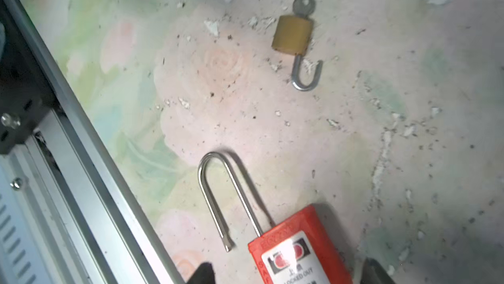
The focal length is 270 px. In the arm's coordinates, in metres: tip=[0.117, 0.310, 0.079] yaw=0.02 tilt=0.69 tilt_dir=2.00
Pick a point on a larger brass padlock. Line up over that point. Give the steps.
Larger brass padlock: pixel (295, 25)
Where the gripper would land: (310, 240)
Error right in the image ≈ -0.008 m
Error up in the image ≈ 0.115 m
Image right, in the arm's axes = (cos(yaw), sin(yaw)) = (cos(0.02), sin(0.02)) = (1.000, 0.020)
Image up, in the arm's axes = (-sin(yaw), cos(yaw)) = (-0.020, 1.000)
Move = error right × image right + error up × image up = -0.008 × (1.000, 0.020) + 0.115 × (-0.020, 1.000) = (-0.010, 0.115) m
New position = tip + move = (0.117, 0.310) + (-0.010, 0.115) = (0.107, 0.425) m
Distance to move = √((-0.010)² + 0.115²) = 0.115 m
Lined up before the move (within 0.02 m)? 0.115 ≥ 0.02, so no
